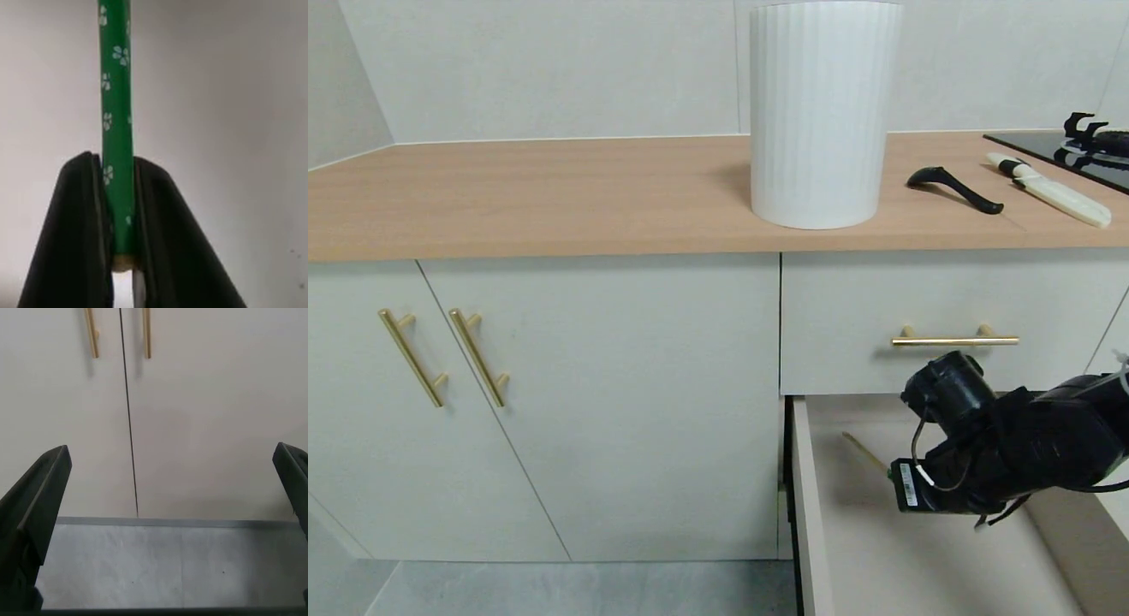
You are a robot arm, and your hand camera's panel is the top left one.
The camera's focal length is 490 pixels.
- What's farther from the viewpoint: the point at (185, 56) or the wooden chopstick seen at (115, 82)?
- the point at (185, 56)
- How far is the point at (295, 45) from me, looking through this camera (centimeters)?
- 23 centimeters
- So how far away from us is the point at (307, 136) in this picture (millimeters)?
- 242 millimeters
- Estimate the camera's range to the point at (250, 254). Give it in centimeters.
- 26 centimeters
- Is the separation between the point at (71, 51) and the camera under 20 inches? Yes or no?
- yes
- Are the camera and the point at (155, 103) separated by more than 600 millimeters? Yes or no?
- no
